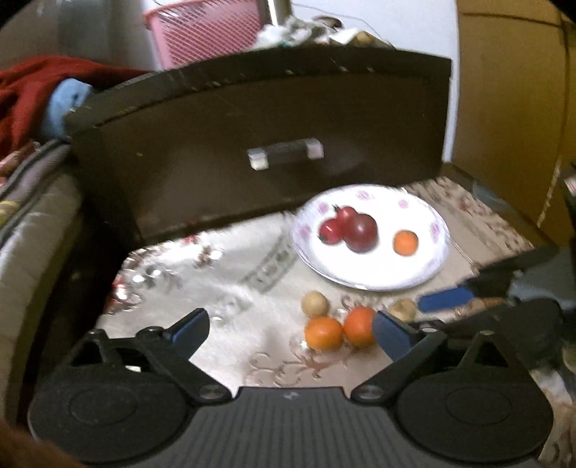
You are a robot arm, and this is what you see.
measured depth of the surface at <199, 380> (cm)	6.6
the surface at <428, 48> distance from viewpoint (cm)	59.0
camera depth of the surface at <368, 300> (cm)	26.0
